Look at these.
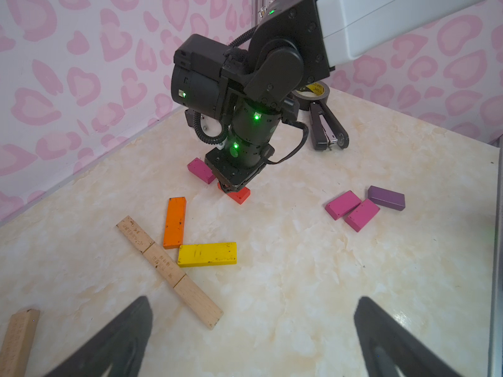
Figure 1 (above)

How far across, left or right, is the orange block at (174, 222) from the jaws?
Left: 13.5 cm.
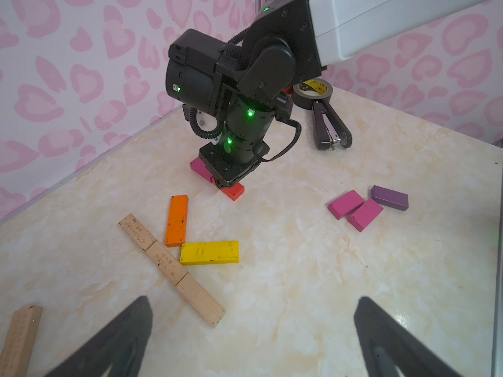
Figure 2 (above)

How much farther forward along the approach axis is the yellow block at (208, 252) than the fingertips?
19.0 cm.
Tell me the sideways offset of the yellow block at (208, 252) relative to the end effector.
Left: 6.9 cm.
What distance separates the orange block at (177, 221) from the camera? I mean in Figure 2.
36.2 cm.
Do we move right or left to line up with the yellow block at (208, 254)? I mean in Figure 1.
Left.
